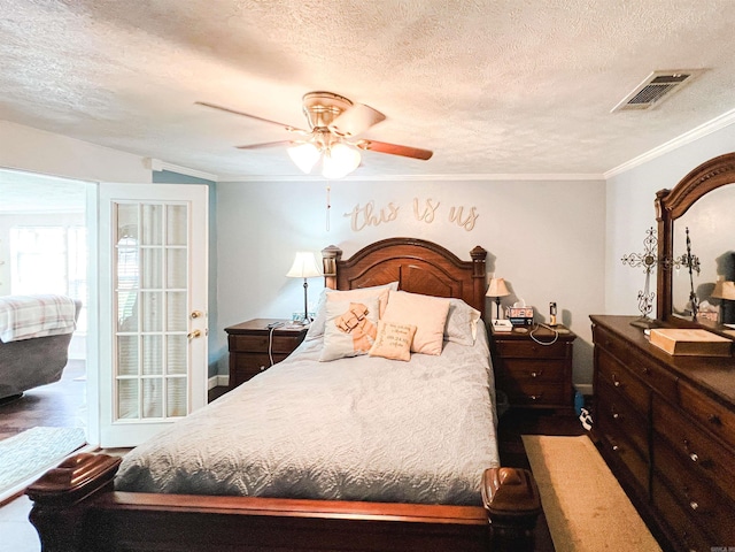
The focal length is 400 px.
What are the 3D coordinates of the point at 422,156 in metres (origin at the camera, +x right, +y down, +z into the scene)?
(0.28, -0.60, 2.04)

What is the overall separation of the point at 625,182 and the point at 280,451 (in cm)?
353

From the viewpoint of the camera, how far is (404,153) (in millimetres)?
2029

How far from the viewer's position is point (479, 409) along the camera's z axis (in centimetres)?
193

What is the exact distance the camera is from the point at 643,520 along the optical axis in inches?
85.8

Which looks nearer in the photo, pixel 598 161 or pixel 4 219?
pixel 598 161

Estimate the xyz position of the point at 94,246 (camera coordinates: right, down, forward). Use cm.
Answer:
(-204, -22, 303)

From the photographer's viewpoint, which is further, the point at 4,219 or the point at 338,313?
the point at 4,219

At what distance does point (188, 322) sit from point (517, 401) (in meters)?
2.81

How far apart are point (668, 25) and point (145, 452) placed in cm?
237

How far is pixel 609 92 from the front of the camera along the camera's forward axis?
6.14ft

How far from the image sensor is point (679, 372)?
1777 mm

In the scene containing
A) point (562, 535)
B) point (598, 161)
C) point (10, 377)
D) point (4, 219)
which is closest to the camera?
point (562, 535)

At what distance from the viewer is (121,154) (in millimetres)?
3164

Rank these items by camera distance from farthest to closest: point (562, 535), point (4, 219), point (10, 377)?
point (4, 219) > point (10, 377) > point (562, 535)

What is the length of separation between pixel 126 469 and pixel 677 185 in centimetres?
335

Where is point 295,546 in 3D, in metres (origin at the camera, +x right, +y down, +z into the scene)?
(-0.23, 0.87, 1.31)

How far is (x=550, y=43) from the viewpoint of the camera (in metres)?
1.42

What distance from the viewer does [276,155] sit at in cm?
323

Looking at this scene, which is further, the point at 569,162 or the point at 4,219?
the point at 4,219

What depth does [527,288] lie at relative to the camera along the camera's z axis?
3953mm

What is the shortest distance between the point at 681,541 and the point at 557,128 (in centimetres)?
217

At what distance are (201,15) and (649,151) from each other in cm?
307
